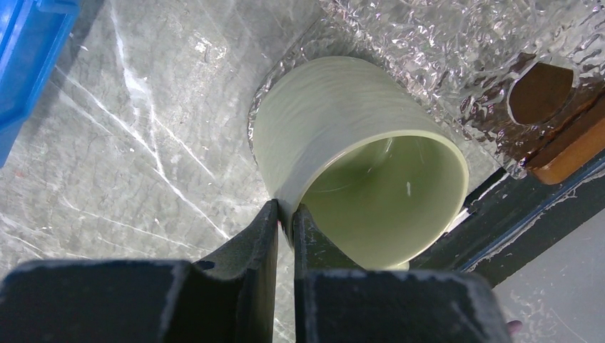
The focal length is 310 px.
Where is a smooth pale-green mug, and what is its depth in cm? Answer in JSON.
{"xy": [358, 157], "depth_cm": 20.9}
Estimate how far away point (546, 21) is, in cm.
13.8
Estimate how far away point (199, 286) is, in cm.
3.5
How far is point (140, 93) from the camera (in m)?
0.196
